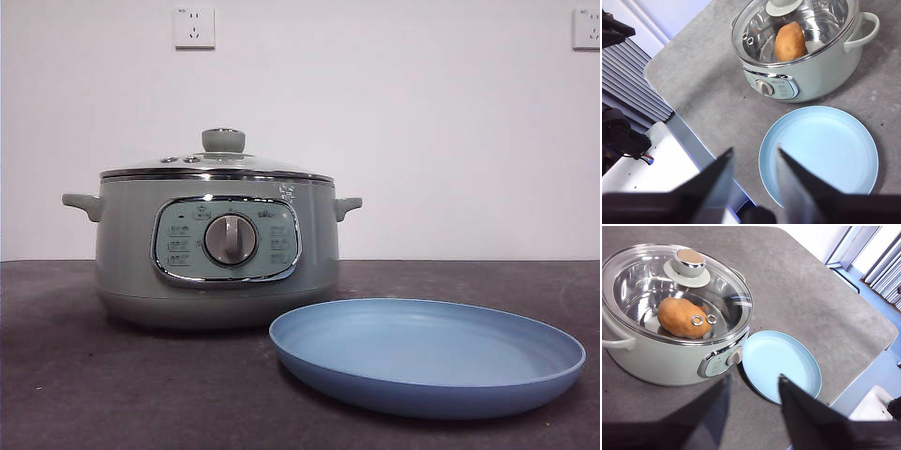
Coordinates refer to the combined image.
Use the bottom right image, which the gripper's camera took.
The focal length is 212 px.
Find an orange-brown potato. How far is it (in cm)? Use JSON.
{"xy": [682, 317], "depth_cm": 35.1}
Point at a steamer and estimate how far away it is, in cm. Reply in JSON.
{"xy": [662, 359], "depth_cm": 30.4}
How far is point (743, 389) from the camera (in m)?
0.427
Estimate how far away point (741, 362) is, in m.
0.468
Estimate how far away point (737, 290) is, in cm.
42.3
